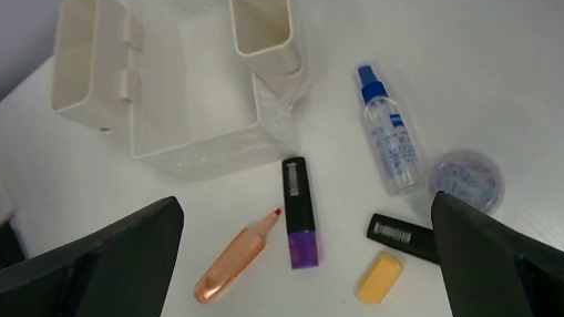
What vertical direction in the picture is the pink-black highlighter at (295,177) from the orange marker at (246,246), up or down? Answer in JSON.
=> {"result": "up"}
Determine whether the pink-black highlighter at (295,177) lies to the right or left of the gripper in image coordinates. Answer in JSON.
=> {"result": "left"}
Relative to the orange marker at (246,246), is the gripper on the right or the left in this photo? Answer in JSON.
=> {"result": "right"}
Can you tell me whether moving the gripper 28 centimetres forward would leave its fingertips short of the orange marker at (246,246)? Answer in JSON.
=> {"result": false}
